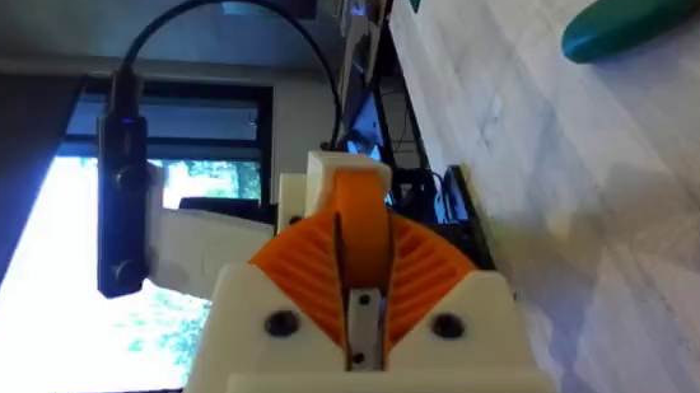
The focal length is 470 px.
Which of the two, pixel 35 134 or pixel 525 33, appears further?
pixel 35 134

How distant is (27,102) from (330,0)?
2212 millimetres

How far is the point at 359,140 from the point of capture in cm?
102.8

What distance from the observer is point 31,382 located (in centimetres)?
226.8

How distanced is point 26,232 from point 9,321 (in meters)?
0.535

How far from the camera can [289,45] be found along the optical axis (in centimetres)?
342.1

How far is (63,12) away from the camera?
301.5cm

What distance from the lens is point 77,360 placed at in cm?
238.6

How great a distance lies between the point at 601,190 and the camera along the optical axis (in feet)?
0.940

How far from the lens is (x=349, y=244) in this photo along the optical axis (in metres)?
0.182

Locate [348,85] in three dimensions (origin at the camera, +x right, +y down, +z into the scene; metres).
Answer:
(-0.007, -0.426, 1.791)

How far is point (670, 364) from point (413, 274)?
16.6cm

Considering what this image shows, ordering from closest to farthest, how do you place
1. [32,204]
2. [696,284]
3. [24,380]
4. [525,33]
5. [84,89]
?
[696,284] → [525,33] → [24,380] → [32,204] → [84,89]

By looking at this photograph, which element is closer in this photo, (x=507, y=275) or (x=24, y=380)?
(x=507, y=275)

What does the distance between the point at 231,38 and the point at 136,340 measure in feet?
6.843

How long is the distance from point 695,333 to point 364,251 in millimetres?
171

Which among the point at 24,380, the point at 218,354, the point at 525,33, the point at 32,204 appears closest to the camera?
the point at 218,354

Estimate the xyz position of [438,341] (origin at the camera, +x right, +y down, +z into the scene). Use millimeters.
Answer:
(26, 42, 135)

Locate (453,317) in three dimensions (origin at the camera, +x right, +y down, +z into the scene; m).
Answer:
(0.033, 0.038, 0.146)

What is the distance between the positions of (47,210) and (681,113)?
326.2 cm

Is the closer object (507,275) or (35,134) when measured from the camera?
(507,275)

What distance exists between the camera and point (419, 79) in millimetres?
661

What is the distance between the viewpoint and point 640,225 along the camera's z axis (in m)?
0.255
